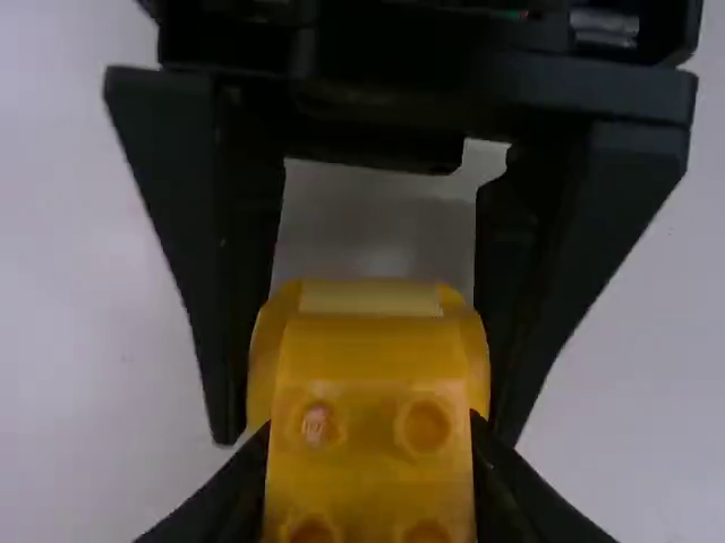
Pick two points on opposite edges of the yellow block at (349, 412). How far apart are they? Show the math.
True size ≈ 5.0 cm
Edges: (248, 412), (487, 412)
Size in the image = 487 − 248 = 239 px
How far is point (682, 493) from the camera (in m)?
0.122
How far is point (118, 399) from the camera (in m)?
0.124
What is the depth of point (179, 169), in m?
0.075
